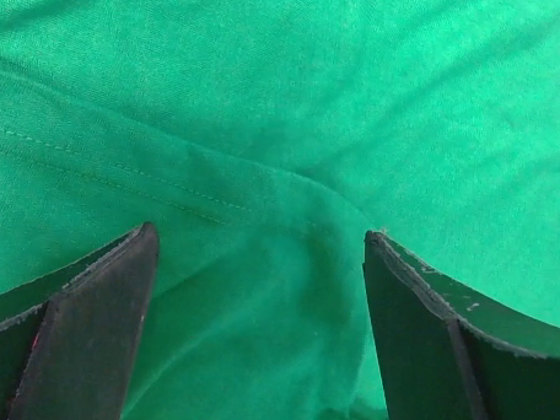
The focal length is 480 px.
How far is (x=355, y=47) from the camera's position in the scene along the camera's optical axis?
0.571 ft

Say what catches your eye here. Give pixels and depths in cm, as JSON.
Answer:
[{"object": "stitched hem", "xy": [84, 156], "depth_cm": 13.1}]

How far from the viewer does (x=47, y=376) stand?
8.4 cm

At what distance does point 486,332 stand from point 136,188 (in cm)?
10.2

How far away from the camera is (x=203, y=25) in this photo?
0.146m

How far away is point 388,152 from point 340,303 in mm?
62

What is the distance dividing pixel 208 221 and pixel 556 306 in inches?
8.18

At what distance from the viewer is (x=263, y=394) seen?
18.0 cm

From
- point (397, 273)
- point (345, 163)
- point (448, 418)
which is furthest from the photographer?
point (345, 163)

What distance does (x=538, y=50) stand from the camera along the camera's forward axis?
0.220 meters

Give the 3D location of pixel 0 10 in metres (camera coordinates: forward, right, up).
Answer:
(0.118, -0.071, 0.051)

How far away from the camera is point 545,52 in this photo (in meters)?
0.222

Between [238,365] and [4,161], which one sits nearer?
[4,161]

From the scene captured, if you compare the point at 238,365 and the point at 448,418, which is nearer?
the point at 448,418

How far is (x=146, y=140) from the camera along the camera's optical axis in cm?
14.0

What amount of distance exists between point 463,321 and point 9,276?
0.114 metres

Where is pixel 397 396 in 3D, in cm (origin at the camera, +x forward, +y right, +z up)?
(11.2, 2.7, -4.2)

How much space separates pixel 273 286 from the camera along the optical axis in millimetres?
175
